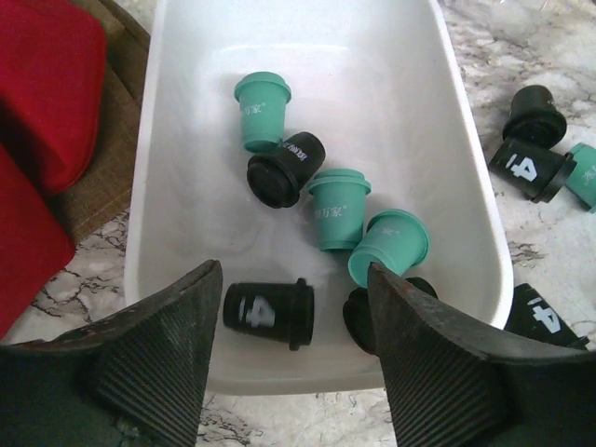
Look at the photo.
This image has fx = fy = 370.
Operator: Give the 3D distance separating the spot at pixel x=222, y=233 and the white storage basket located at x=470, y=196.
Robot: 13.6 centimeters
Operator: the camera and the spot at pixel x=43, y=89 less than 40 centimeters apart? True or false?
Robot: true
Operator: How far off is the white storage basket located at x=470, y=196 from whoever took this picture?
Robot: 17.6 centimeters
